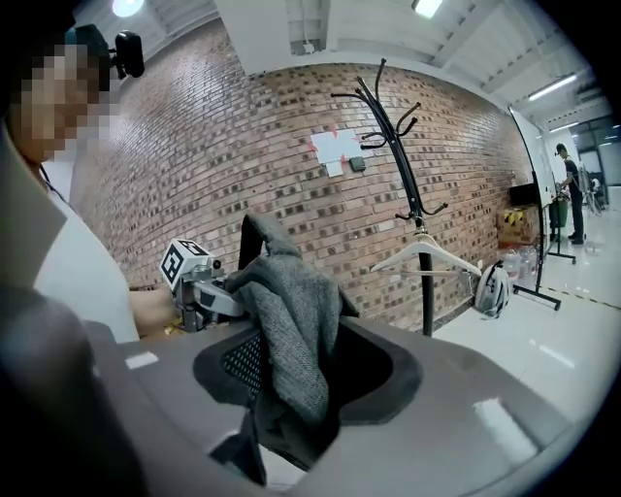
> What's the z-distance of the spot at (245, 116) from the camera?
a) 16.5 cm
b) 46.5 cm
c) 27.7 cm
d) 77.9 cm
d) 77.9 cm
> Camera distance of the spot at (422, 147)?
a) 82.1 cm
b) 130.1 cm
a) 82.1 cm
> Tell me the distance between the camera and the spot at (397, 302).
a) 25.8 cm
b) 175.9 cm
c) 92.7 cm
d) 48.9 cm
c) 92.7 cm
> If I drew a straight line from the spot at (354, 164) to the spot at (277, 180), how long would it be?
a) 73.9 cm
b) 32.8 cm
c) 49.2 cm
c) 49.2 cm
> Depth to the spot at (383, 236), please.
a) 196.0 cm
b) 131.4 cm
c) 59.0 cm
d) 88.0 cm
d) 88.0 cm
